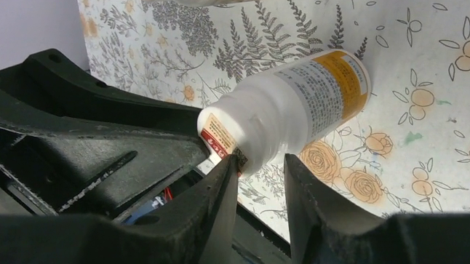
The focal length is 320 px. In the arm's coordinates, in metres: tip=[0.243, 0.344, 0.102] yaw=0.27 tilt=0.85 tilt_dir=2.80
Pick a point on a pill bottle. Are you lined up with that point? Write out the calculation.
Pill bottle: at (295, 100)
Spot straight below the gripper: (260, 160)
Error right in the image: about -0.001 m
Error up in the image: about 0.023 m
Image right, in the arm's axes = (cos(yaw), sin(yaw)) = (cos(0.27), sin(0.27)) = (0.964, 0.267)
Image up, in the arm's axes = (-sin(yaw), cos(yaw)) = (-0.267, 0.964)
Move = error right * image right + error up * image up = -0.001 * (0.964, 0.267) + 0.023 * (-0.267, 0.964) = (-0.007, 0.022) m
Target = tip + move = (0.243, 0.344) + (-0.007, 0.022) = (0.236, 0.366) m
Length of the move = sqrt((-0.007)^2 + 0.022^2) = 0.023 m
Lined up (within 0.02 m)? 0.023 >= 0.02, so no
